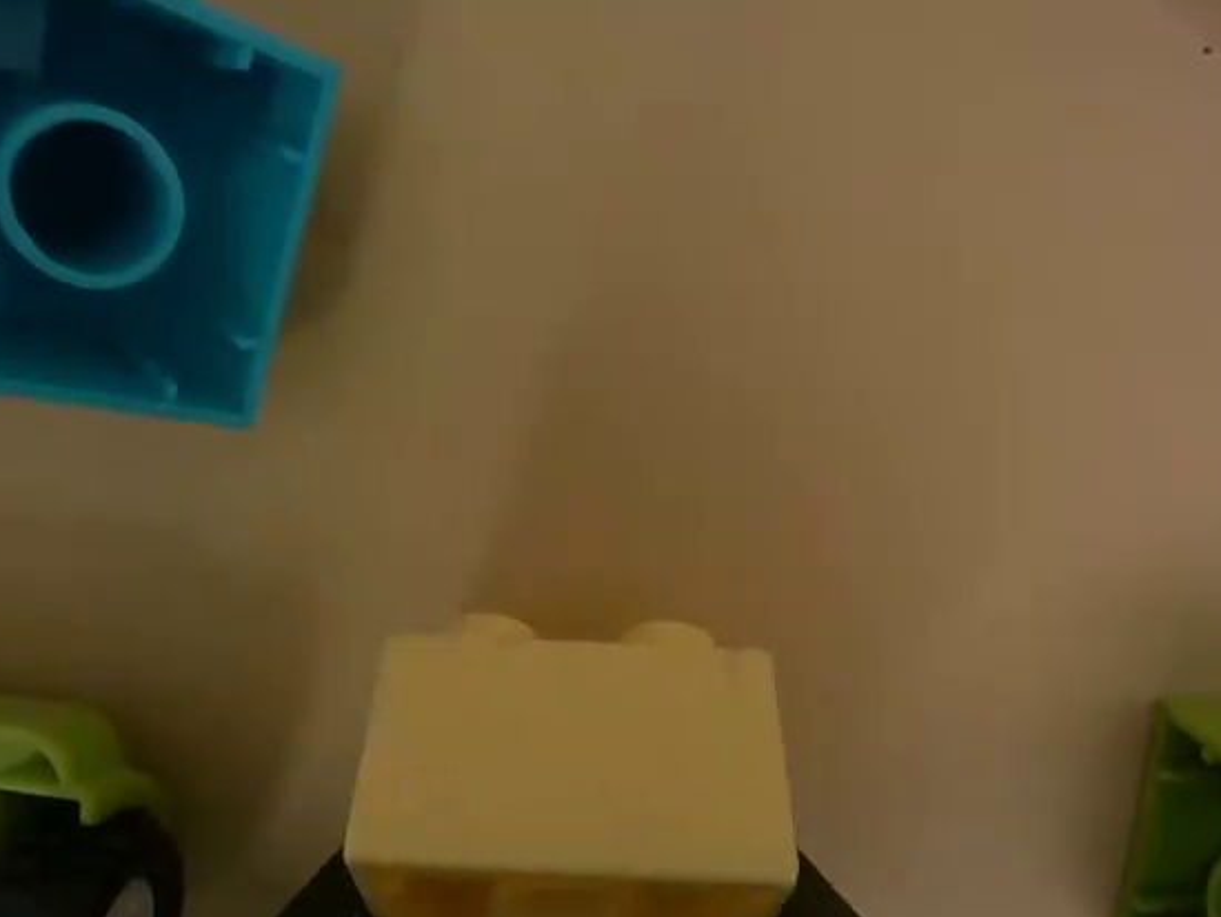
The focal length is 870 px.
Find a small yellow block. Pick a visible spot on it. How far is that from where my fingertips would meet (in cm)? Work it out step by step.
Where the fingertips would meet: pixel (556, 853), depth ~ 9.5 cm
Small yellow block: pixel (569, 840), depth ~ 6.2 cm
Ahead = object depth - fingertip depth = 6.2 - 9.5 = -3.3 cm
Right of the fingertips ~ 0.1 cm
Down from the fingertips ~ -1.3 cm
Total distance = sqrt(ahead**2 + right**2 + down**2) = sqrt((-3.3)**2 + 0.1**2 + (-1.3)**2) = 3.5 cm
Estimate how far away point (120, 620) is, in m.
0.10
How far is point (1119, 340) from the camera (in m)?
0.08
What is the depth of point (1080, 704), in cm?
9.4
